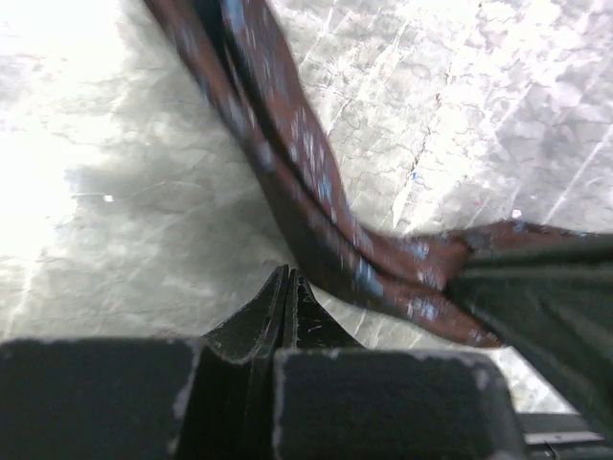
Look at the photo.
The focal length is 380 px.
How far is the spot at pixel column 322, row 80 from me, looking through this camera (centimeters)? about 15.1 centimeters
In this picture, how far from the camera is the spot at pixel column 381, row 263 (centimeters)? about 15.9 centimeters
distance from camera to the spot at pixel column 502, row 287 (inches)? about 5.4 inches
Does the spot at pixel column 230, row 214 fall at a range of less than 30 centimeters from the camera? yep
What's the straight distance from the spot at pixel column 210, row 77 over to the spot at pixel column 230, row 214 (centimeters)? about 5.1 centimeters
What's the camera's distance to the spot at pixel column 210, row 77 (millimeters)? about 129 millimeters
